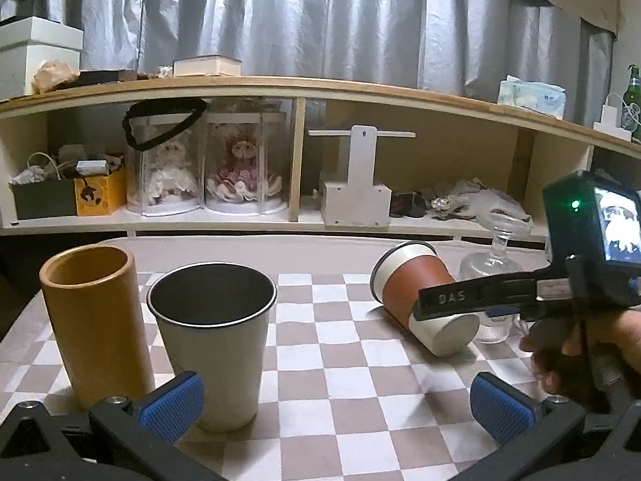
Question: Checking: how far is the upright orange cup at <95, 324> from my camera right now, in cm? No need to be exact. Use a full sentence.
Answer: The range from the camera to the upright orange cup at <95, 324> is 22 centimetres.

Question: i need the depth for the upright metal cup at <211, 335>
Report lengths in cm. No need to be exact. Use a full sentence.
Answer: The depth of the upright metal cup at <211, 335> is 22 centimetres.

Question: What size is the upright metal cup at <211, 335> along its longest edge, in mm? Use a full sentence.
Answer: The length of the upright metal cup at <211, 335> is about 116 millimetres.

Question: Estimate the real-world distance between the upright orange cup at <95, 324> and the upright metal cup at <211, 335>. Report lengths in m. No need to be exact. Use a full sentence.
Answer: The Euclidean distance from the upright orange cup at <95, 324> to the upright metal cup at <211, 335> measures 0.08 metres.

